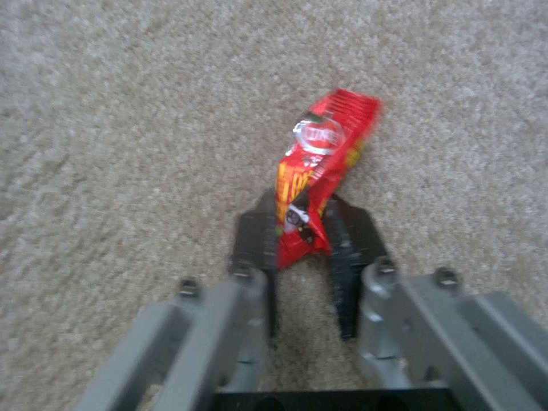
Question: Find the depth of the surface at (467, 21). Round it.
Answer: 16 cm

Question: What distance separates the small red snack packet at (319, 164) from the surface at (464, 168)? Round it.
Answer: 8 cm

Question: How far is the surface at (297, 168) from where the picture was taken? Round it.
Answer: 11 cm

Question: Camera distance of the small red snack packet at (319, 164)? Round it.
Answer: 11 cm

